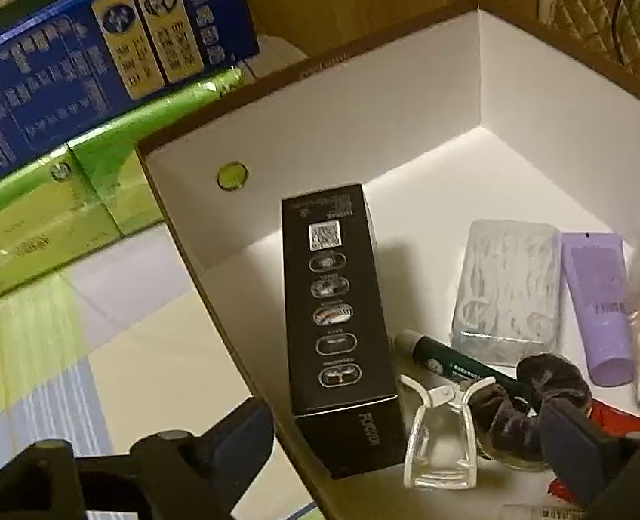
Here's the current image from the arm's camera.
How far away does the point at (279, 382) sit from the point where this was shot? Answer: 31 centimeters
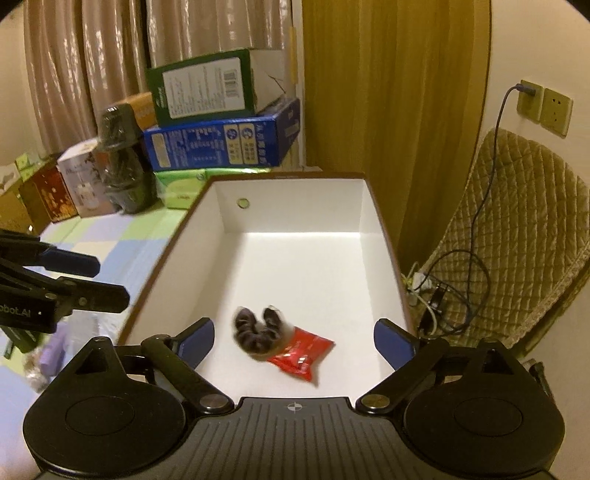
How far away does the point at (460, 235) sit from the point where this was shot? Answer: 65 centimeters
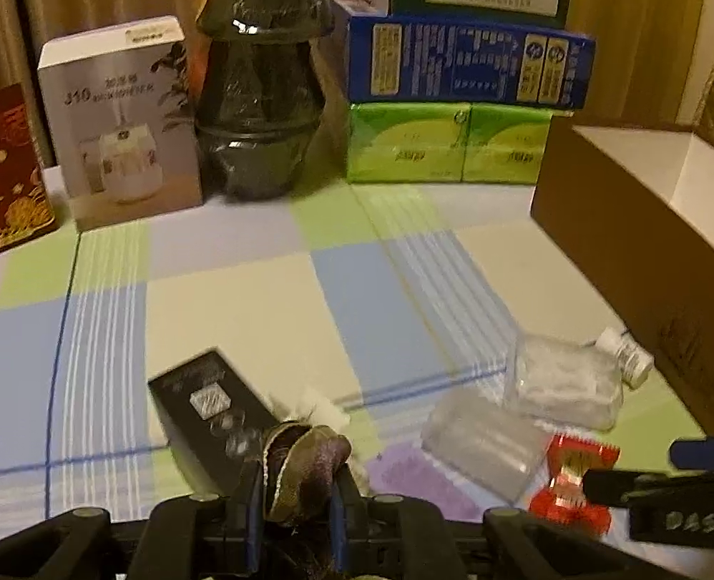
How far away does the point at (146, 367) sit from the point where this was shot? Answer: 36 centimeters
